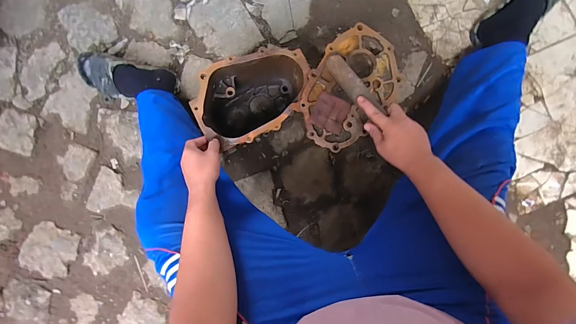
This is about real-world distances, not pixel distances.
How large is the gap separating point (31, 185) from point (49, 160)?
0.10 metres

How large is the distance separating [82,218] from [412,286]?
97.5 centimetres

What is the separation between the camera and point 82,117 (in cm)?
96.6

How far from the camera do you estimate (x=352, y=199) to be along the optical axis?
33.85 inches

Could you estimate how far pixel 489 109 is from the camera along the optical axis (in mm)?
660

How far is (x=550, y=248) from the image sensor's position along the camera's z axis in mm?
823

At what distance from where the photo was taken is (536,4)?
775 millimetres

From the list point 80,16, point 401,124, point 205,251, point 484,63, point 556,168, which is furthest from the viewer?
point 80,16

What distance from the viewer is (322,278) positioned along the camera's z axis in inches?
19.67

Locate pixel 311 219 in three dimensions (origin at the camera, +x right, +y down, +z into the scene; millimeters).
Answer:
(67, 168, 863)

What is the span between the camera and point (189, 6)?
3.154 ft

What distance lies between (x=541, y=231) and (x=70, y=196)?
140.9 centimetres

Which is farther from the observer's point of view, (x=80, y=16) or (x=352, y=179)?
(x=80, y=16)

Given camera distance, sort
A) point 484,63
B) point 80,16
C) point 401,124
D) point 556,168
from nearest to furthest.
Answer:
point 401,124, point 484,63, point 556,168, point 80,16

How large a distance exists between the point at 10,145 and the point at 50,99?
8.14 inches

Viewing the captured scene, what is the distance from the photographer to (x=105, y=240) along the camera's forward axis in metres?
0.92

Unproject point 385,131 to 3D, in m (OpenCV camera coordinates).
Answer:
(0.187, -0.059, 0.570)

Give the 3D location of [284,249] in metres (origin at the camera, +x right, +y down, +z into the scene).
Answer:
(-0.007, 0.160, 0.542)

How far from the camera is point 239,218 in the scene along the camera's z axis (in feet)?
1.97

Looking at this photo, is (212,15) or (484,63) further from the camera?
(212,15)

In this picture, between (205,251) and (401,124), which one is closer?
(205,251)

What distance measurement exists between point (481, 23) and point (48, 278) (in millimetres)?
1501

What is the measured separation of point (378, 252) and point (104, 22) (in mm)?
1087
